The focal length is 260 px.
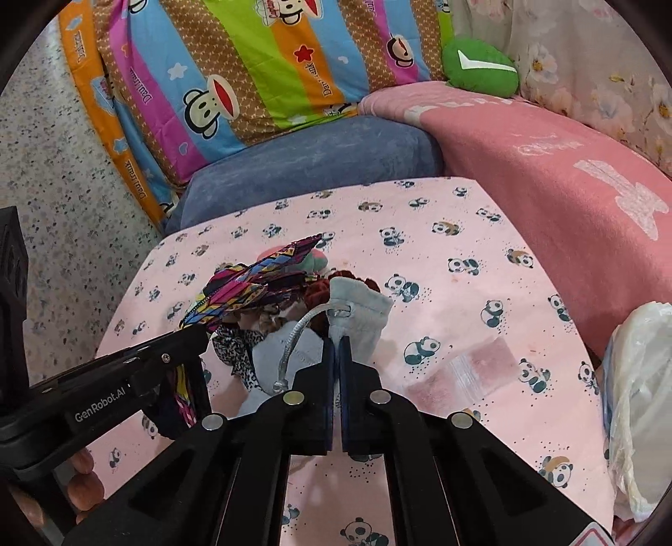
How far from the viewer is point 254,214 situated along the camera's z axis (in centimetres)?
43.5

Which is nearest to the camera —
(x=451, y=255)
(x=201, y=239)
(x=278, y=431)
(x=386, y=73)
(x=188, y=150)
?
(x=278, y=431)

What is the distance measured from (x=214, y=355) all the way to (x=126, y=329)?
0.730ft

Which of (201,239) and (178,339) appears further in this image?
(201,239)

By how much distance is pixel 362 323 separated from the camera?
0.456 feet

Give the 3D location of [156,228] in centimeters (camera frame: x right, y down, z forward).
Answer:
(-60.2, -18.1, 69.8)

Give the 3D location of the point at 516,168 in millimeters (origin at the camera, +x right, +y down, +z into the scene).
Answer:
(332, -213, 366)

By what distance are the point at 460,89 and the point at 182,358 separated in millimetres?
1234

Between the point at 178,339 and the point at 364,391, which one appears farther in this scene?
the point at 178,339

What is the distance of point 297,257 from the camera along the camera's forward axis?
0.638 feet

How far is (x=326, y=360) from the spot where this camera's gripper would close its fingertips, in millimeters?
25

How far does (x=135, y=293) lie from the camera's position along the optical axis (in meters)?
0.38

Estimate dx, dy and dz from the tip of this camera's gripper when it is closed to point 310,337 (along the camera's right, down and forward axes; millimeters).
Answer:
(-22, 5, 65)

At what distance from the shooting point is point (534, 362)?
0.558 ft

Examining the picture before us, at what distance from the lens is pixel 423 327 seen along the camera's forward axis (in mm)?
223

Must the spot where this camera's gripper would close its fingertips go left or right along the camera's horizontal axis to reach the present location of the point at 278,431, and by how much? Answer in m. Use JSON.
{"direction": "left", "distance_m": 0.018}

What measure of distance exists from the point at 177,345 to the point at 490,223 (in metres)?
0.36

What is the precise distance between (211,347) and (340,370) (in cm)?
21.3

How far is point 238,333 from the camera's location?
0.769 ft

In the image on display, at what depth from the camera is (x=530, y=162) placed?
0.33 metres

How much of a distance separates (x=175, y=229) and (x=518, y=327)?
999mm

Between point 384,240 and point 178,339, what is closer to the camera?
point 178,339

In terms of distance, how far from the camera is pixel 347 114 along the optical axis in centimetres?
86.6

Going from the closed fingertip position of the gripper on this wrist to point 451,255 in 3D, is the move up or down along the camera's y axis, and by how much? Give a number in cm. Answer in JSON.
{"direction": "up", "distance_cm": 6.7}

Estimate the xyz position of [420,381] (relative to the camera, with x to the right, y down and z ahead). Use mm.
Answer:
(65, 79, 190)

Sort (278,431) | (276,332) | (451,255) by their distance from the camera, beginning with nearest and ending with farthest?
(278,431), (276,332), (451,255)

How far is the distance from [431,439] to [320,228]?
317mm
